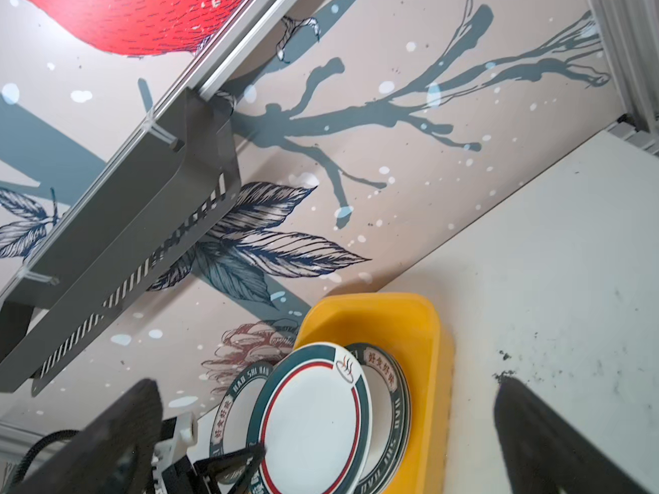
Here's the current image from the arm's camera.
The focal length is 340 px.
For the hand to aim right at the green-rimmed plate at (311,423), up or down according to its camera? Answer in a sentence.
Pointing the TCP at the green-rimmed plate at (311,423) means moving it in the image down.
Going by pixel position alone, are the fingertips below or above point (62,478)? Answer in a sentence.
The fingertips appear above point (62,478) in the camera image.
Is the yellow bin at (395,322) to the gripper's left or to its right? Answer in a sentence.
To bring the tool in line with the yellow bin, nudge it right.
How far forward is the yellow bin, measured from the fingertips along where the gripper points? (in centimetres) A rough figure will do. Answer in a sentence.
Depth-wise, along the approach, the yellow bin lies in front of the fingers by 30 centimeters.
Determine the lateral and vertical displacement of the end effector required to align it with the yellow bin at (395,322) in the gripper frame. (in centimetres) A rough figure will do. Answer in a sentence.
The alignment correction needed for the yellow bin at (395,322) in gripper coordinates is 10 centimeters right and 28 centimeters down.
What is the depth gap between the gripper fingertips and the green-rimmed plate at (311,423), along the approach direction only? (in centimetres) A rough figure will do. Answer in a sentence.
Counting only the direction the gripper points, the green-rimmed plate at (311,423) is ahead of the jaw tips by 20 centimeters.
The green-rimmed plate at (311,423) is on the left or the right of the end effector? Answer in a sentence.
To reach the green-rimmed plate at (311,423), the hand has to go left.
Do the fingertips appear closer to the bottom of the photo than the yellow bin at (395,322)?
Yes.
